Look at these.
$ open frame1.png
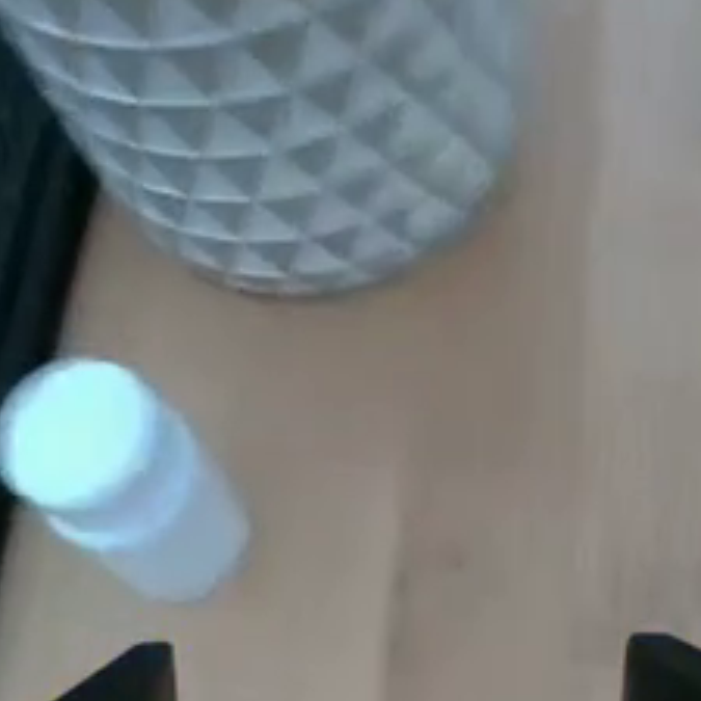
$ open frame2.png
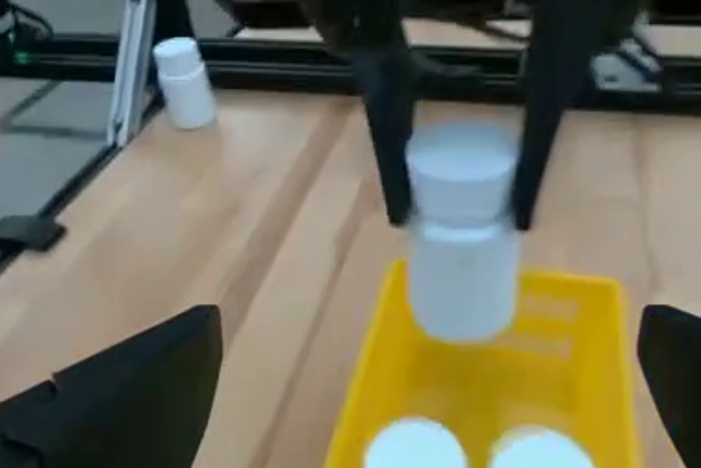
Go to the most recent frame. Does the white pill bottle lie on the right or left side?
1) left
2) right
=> 2)
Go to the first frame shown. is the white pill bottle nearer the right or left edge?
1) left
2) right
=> 1)
